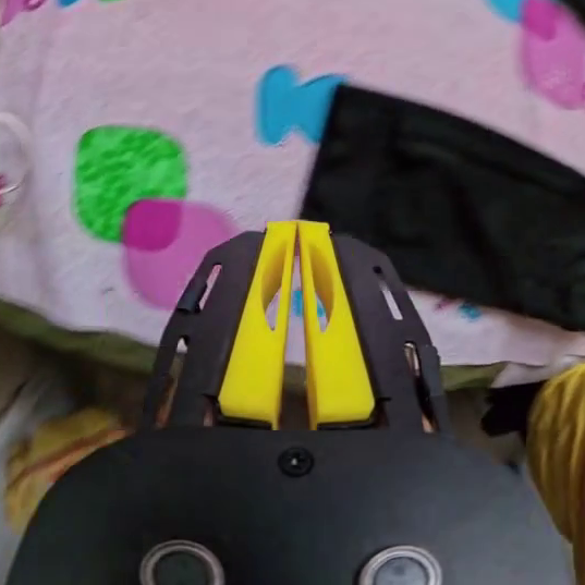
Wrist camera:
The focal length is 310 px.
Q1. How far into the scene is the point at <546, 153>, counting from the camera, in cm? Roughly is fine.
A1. About 25 centimeters from the camera.

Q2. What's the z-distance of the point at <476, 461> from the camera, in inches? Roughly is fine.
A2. Roughly 2 inches.

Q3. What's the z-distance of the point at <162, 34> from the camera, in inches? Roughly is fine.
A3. Around 8 inches.

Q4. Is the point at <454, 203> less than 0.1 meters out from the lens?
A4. no

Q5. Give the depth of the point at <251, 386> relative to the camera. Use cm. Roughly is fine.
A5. 7 centimeters, roughly.

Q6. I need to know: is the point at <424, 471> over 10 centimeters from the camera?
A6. no

